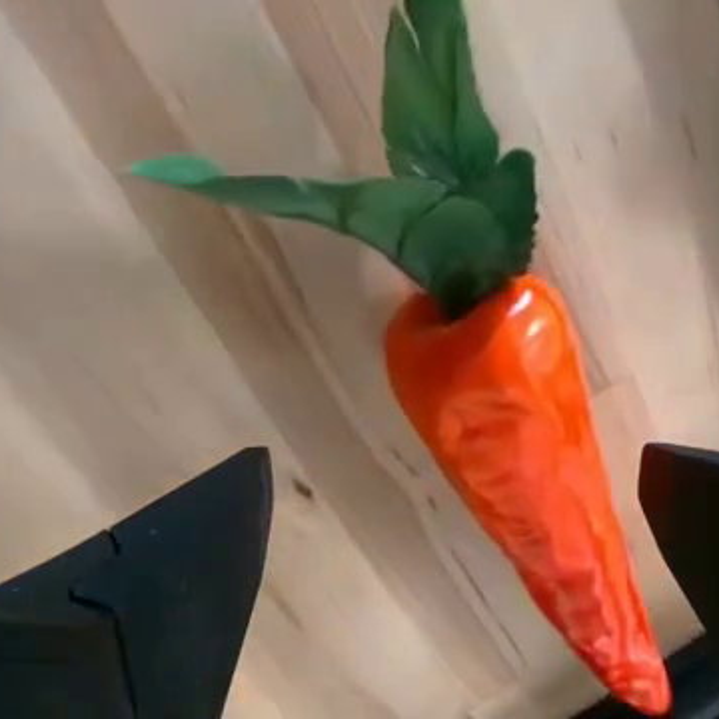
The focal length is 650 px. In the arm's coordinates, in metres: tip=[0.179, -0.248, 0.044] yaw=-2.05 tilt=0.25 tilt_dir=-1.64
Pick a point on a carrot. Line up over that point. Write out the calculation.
Carrot: at (518, 432)
Spot straight below the gripper: (422, 421)
Gap right in the image ≈ 0.018 m
Gap up in the image ≈ -0.001 m
Image right, in the arm's axes = (cos(yaw), sin(yaw)) = (cos(-2.05), sin(-2.05)) = (-0.461, -0.887)
Image up, in the arm's axes = (-sin(yaw), cos(yaw)) = (0.887, -0.461)
Move = gap right × image right + gap up × image up = 0.018 × (-0.461, -0.887) + (-0.001) × (0.887, -0.461) = (-0.009, -0.016) m
Goal = tip + move = (0.179, -0.248) + (-0.009, -0.016) = (0.170, -0.264) m
Distance to move = √((-0.009)² + (-0.016)²) = 0.018 m
Already lined up (within 0.02 m)? 0.018 < 0.02, so yes
